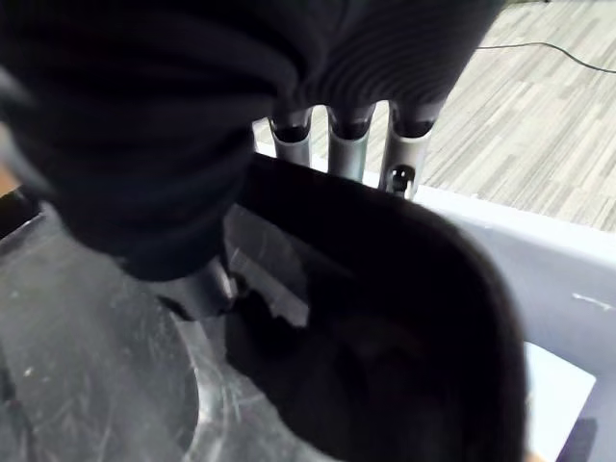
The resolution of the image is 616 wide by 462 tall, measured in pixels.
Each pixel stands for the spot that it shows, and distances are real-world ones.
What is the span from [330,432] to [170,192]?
0.077 metres

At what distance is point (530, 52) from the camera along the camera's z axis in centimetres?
103.4

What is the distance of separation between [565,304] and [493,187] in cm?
70.9

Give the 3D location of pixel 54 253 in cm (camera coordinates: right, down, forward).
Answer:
(-15.7, 0.5, 20.0)

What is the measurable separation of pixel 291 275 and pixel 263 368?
3.3 cm

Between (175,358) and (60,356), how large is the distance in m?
0.065

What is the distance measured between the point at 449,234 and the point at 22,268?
264 millimetres

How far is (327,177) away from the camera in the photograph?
102 mm

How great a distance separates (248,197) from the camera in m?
0.121

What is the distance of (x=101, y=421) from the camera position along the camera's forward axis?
142 millimetres

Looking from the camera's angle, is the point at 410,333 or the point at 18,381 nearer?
the point at 410,333

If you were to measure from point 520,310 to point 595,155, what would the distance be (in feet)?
2.827

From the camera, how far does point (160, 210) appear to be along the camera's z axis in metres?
0.064

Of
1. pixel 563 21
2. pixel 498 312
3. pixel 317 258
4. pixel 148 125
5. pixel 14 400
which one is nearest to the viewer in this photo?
pixel 148 125

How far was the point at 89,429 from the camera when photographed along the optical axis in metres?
0.140

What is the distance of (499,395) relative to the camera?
0.226ft

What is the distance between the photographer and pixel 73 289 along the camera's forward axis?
178 mm

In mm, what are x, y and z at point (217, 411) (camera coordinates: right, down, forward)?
(-35, 77, 141)

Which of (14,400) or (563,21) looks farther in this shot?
(563,21)

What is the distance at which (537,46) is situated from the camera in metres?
1.045

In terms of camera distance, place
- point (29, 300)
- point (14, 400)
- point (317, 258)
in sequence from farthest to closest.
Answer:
point (29, 300) → point (14, 400) → point (317, 258)

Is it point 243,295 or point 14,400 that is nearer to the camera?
point 243,295

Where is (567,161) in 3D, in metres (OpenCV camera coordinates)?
(0.676, -0.208, 0.743)
